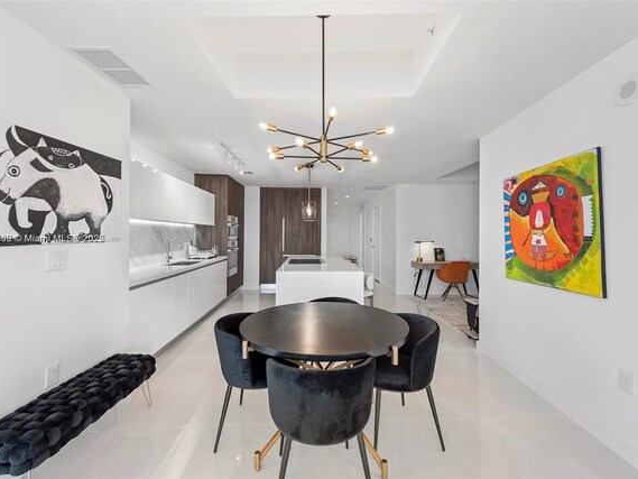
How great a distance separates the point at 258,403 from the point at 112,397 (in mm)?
1096

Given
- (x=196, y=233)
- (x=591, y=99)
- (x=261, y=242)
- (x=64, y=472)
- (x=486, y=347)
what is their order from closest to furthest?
(x=64, y=472) → (x=591, y=99) → (x=486, y=347) → (x=196, y=233) → (x=261, y=242)

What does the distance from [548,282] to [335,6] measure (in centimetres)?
256

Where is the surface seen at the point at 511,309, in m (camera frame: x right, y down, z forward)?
(1.92, 0.69, 3.03)

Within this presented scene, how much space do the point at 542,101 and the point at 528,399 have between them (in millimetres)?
2526

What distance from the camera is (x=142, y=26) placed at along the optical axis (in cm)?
176

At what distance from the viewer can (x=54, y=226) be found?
6.29 feet

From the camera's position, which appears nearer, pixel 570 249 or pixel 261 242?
pixel 570 249

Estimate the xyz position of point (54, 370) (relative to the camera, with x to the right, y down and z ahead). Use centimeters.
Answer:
(-167, 83, 193)

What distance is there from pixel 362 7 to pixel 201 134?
2528mm

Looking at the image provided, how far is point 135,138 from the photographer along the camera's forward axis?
3767 millimetres

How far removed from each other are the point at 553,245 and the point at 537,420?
1337 millimetres

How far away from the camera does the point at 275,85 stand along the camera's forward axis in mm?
2629

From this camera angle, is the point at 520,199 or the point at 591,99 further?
the point at 520,199

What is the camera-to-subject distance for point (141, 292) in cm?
290

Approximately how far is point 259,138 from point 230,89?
1.19 meters

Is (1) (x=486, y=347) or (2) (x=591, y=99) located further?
(1) (x=486, y=347)

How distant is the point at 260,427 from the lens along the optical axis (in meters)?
2.19

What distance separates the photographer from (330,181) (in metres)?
6.50

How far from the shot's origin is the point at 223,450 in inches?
77.0

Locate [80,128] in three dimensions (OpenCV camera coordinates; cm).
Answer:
(-167, -78, 214)

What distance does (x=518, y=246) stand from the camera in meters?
2.89

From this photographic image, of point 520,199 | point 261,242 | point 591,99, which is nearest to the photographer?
point 591,99
